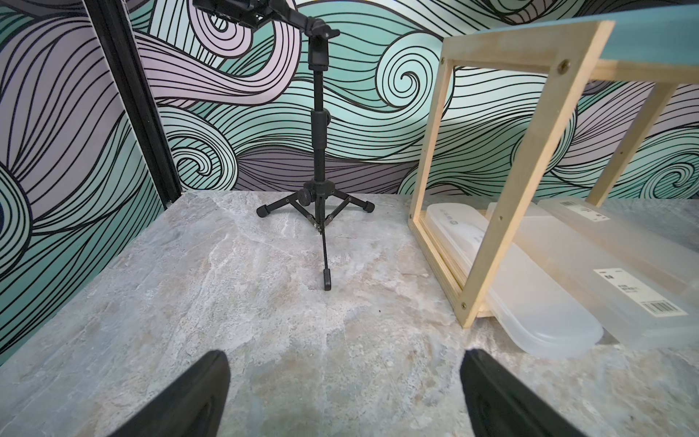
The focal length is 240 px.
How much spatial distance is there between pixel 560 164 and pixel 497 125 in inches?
6.87

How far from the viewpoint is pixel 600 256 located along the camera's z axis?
0.266 m

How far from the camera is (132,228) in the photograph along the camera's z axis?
402mm

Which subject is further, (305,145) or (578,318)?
(305,145)

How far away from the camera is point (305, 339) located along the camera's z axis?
0.752 feet

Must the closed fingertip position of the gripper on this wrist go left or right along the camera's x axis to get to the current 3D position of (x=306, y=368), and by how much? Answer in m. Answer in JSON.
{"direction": "left", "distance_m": 0.033}

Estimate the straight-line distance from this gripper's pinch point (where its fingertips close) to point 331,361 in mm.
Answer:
135

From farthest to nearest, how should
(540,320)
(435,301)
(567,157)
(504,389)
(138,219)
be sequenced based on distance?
(567,157) > (138,219) > (435,301) > (540,320) > (504,389)

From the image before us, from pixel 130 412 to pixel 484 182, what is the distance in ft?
1.949

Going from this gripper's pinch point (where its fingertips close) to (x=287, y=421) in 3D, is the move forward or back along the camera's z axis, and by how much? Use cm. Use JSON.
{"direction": "forward", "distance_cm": 8.2}

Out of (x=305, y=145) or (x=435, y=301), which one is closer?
(x=435, y=301)

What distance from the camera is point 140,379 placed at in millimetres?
196

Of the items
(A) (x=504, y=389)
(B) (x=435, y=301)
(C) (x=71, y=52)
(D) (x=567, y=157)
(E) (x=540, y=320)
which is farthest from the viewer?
(D) (x=567, y=157)

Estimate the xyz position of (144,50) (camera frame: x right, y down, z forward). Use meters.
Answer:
(-0.305, -0.246, 0.373)

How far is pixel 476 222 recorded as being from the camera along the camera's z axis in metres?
0.320

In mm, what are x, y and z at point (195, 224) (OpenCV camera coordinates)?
(-223, 3, 366)

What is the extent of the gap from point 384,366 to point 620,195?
0.669 metres

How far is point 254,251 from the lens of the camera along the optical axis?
324 mm

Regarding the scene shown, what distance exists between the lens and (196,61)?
0.386 metres

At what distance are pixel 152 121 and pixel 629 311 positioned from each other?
63.7 cm

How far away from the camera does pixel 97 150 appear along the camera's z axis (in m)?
0.341

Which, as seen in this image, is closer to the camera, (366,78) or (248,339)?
(248,339)

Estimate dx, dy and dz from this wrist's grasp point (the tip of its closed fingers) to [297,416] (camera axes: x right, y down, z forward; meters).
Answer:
(-0.035, 0.083, 0.085)

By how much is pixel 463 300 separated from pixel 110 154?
0.509 m

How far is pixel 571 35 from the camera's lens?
5.47 inches

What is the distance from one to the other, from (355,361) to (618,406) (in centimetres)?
21.2

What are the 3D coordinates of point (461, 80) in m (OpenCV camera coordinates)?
(0.200, -0.228, 0.421)
